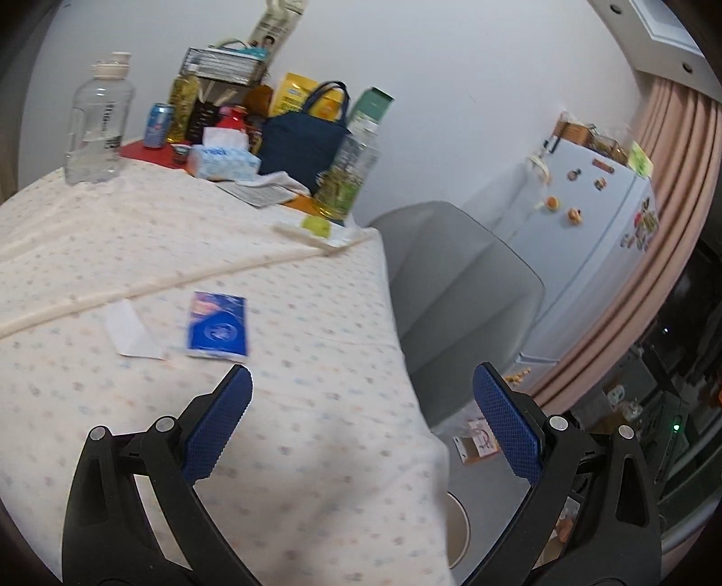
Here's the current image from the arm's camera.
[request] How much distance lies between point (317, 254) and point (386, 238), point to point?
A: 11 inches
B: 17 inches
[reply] A
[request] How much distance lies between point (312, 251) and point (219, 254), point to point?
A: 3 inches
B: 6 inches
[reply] B
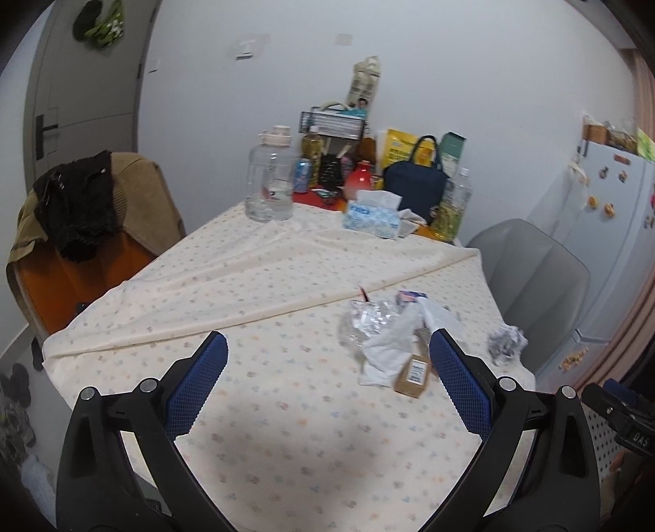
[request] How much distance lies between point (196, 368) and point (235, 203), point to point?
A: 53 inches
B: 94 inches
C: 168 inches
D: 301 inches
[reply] A
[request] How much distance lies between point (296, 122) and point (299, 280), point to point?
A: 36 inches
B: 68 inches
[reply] A
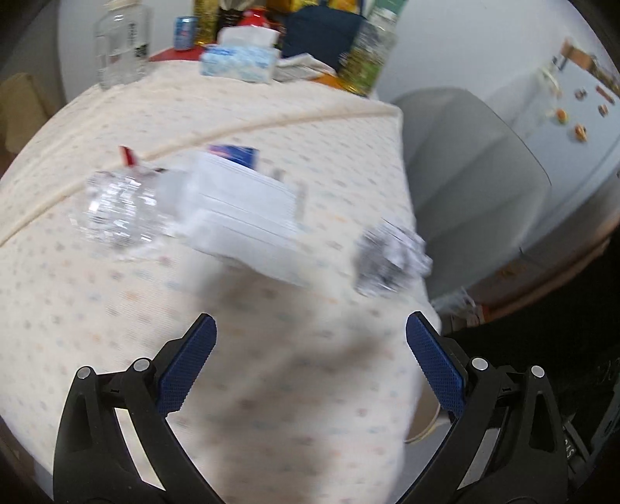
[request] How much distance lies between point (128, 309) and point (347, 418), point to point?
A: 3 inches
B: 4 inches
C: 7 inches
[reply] C
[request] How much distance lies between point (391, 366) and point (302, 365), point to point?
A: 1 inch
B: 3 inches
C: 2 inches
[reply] B
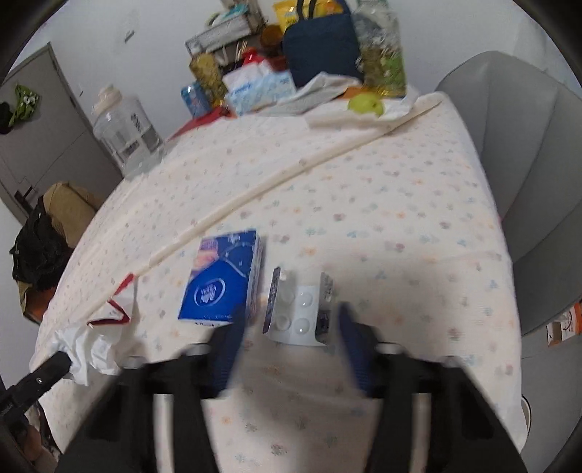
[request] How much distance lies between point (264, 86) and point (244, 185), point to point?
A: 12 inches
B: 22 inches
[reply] A
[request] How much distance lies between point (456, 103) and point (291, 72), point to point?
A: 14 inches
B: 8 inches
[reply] A
